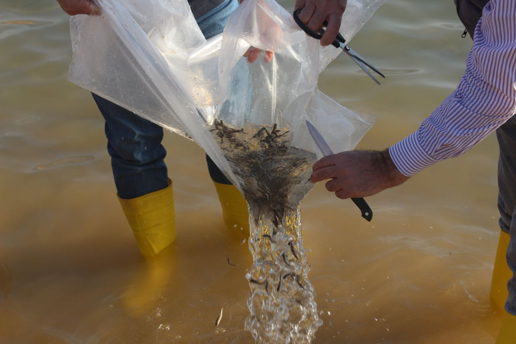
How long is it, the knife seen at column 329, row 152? About 0.22 metres
